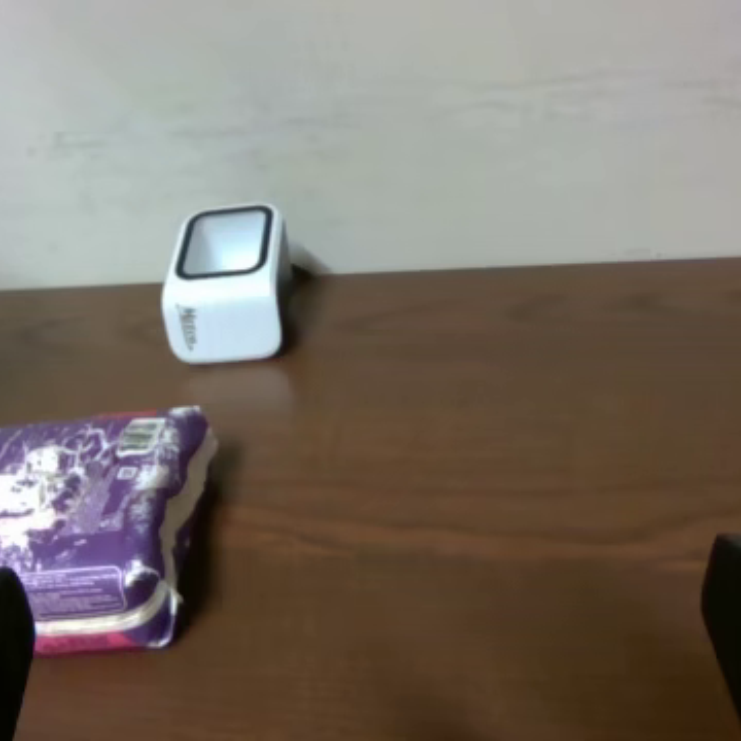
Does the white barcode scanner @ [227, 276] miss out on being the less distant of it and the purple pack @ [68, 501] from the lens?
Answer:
Yes.
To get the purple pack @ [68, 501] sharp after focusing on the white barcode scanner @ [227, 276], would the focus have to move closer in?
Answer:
Yes.
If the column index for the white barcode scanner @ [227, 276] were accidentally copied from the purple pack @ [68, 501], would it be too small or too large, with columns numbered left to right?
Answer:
Too small.
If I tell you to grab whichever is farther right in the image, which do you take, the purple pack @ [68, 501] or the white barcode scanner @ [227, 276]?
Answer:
The white barcode scanner.
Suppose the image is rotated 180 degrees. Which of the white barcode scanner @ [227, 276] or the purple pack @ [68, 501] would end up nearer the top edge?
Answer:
The purple pack.
